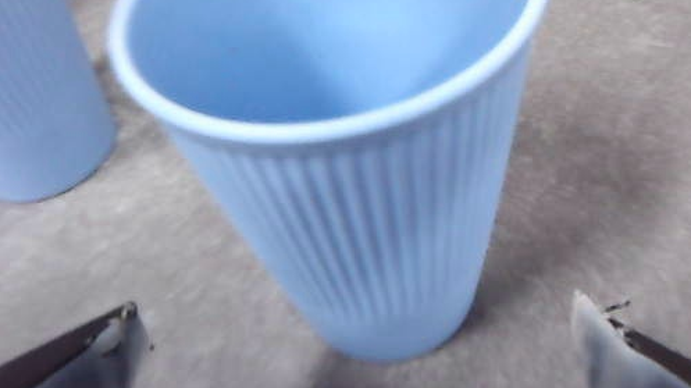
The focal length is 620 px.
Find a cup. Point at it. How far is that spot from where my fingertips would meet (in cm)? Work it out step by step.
Where the fingertips would meet: at (365, 321), depth ≈ 13.4 cm
Cup: at (339, 134), depth ≈ 9.7 cm
Forward = object depth − fingertip depth = 9.7 − 13.4 = -3.7 cm
Right of the fingertips ≈ -0.4 cm
Down from the fingertips ≈ -3.6 cm
Straight-line distance = √(forward² + right² + down²) = √((-3.7)² + (-0.4)² + (-3.6)²) = 5.2 cm
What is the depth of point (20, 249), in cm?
23.1
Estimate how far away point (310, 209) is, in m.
0.114
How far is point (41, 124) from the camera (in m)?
0.213
